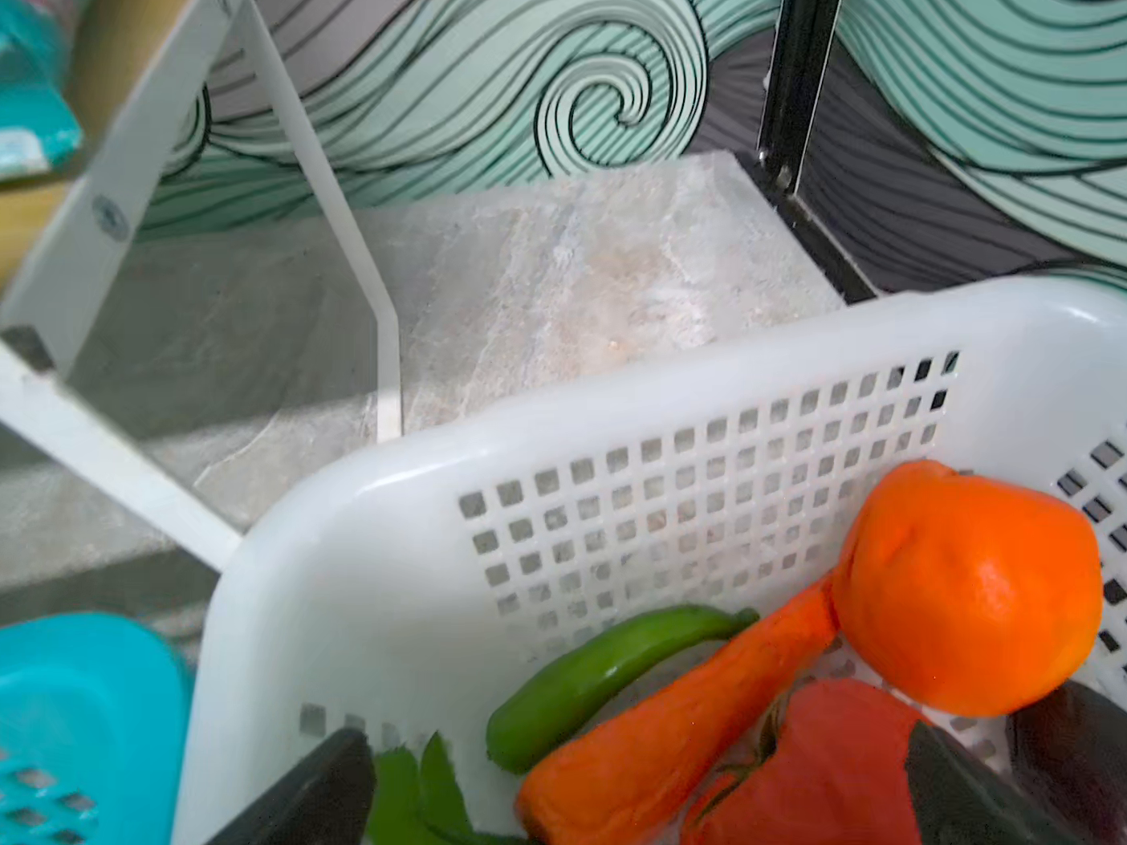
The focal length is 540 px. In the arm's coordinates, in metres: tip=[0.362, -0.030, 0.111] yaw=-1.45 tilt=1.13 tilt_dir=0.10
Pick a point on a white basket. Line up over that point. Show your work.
White basket: at (359, 575)
Spot straight below the gripper: (622, 807)
Error right in the picture ≈ -0.063 m
Error up in the picture ≈ 0.039 m
Picture right, in the arm's axes = (cos(yaw), sin(yaw)) = (cos(-1.45), sin(-1.45)) = (0.121, -0.993)
Picture up, in the arm's axes = (-sin(yaw), cos(yaw)) = (0.993, 0.121)
Move = error right × picture right + error up × picture up = -0.063 × (0.121, -0.993) + 0.039 × (0.993, 0.121) = (0.031, 0.067) m
New position = tip + move = (0.362, -0.030) + (0.031, 0.067) = (0.393, 0.037) m
Distance to move = √(0.031² + 0.067²) = 0.074 m
Lined up before moving (within 0.02 m)? 0.074 ≥ 0.02, so no
